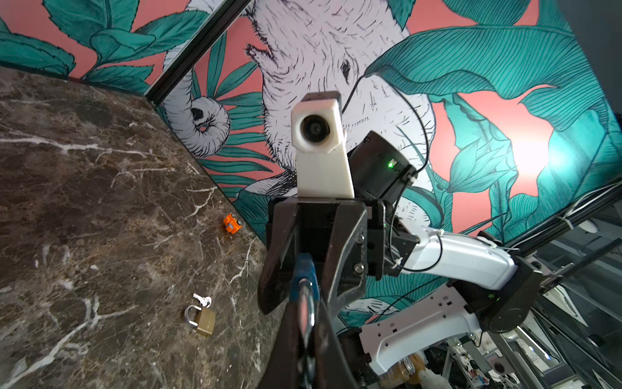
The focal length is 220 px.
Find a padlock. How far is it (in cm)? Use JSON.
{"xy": [206, 316], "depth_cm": 35.1}
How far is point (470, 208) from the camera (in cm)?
65.2
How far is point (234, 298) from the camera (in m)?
0.432
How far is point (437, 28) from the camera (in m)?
0.562
